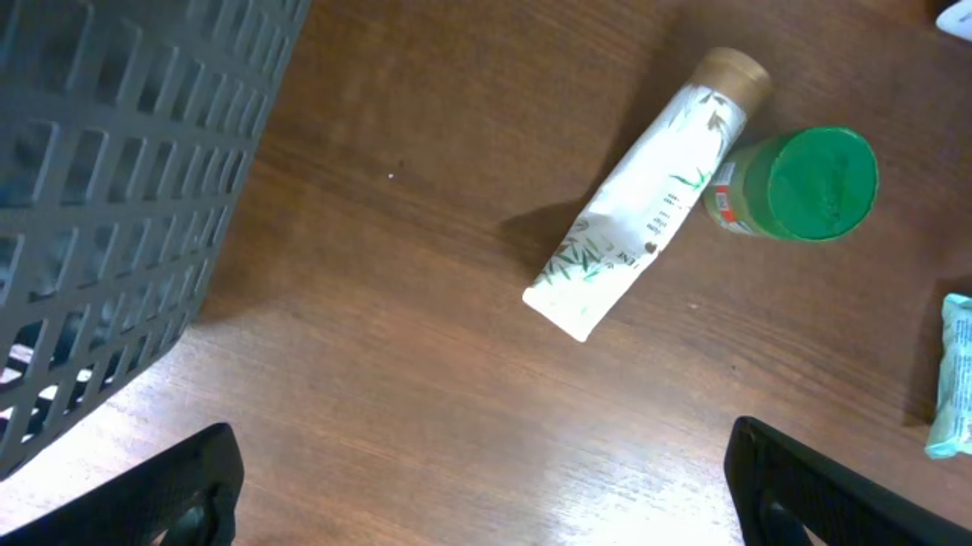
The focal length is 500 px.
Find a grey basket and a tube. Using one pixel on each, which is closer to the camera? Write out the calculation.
Grey basket: pixel (140, 78), depth: about 17.7 cm
Tube: pixel (629, 220), depth: about 33.6 cm
Depths: 17.7 < 33.6
Answer: grey basket
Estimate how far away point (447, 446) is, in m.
0.385
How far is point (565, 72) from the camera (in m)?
0.346
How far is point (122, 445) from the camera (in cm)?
37.6
